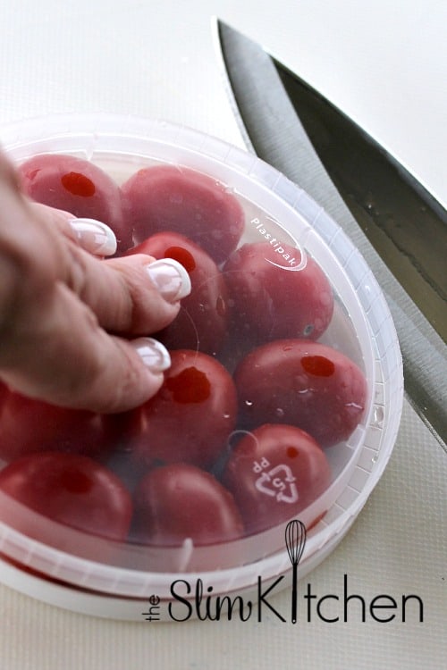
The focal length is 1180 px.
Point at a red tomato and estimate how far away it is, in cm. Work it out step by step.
Location: (302, 389)
Edges: (235, 372), (365, 405)
Size in pixels = √((365 - 235)² + (405 - 372)²) = 134 px
Real size ≈ 3.3 cm
Distance from the camera = focal length · real size / size in pixels = 1180 · 3.3 / 134 = 29.1 cm
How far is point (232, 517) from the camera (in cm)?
27.4
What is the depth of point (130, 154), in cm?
32.6
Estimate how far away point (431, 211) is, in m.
0.35
